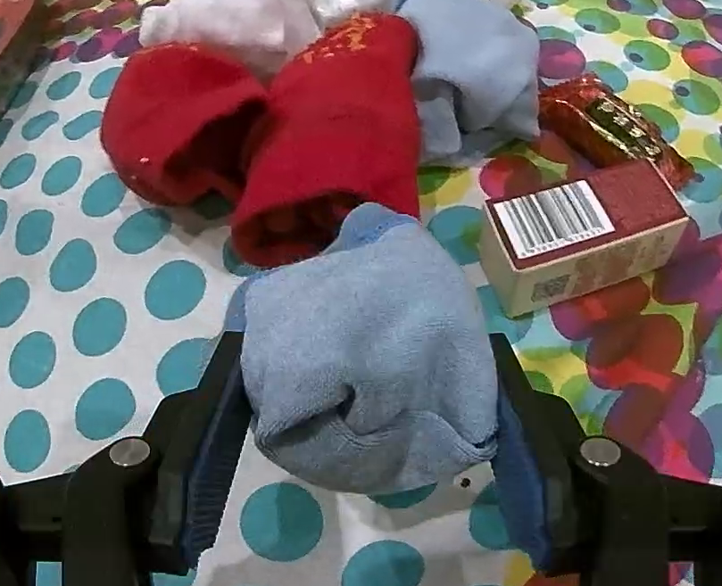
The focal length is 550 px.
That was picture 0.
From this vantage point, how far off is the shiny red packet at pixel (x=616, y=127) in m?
about 0.180 meters
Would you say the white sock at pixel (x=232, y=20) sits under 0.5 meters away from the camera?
yes
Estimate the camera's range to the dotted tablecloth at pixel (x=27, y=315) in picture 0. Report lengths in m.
about 0.198 meters
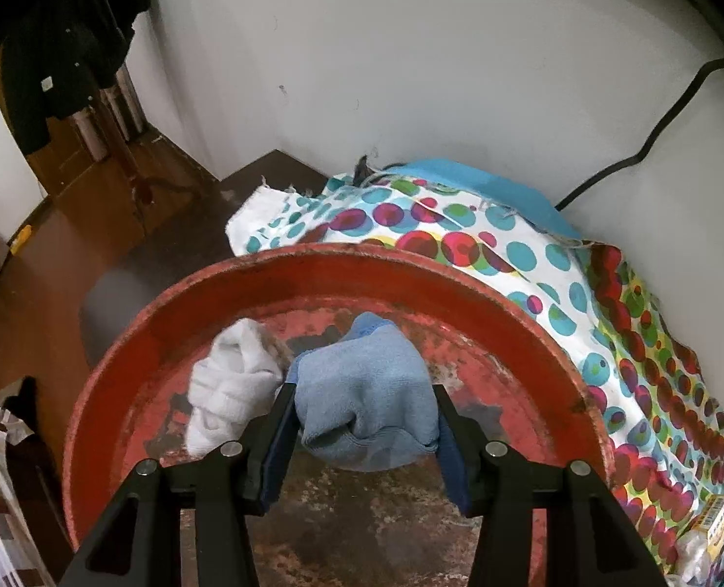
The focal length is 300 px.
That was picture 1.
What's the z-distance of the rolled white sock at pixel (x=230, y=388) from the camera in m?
about 0.127 meters
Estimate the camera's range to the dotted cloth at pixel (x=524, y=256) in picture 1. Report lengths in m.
about 0.186 meters
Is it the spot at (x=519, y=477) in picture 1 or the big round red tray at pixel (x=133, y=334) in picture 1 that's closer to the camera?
the spot at (x=519, y=477) in picture 1
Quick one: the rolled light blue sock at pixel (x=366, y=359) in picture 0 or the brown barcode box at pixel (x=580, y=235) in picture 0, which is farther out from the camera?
the brown barcode box
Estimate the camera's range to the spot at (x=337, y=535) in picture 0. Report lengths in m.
about 0.148 meters
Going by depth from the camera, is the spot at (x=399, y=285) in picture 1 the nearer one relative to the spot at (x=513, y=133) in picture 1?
yes
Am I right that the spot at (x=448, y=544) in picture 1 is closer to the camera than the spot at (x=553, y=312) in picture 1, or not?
yes
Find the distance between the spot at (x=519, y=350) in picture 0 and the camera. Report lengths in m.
about 0.167 meters
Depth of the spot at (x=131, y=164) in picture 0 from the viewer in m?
about 0.156 meters
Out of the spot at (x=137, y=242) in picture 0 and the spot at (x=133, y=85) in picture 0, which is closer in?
the spot at (x=133, y=85) in picture 0
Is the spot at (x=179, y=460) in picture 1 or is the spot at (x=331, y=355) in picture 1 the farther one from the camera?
the spot at (x=179, y=460) in picture 1
